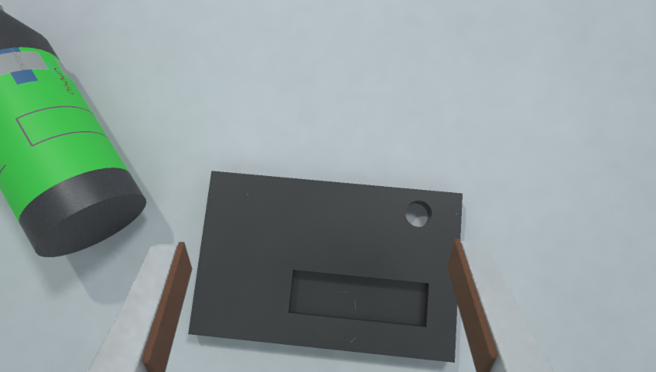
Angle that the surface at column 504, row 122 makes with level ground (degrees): 0
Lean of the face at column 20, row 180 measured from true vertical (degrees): 75
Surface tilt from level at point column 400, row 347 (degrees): 0
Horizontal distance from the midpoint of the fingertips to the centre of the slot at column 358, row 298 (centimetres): 2.3
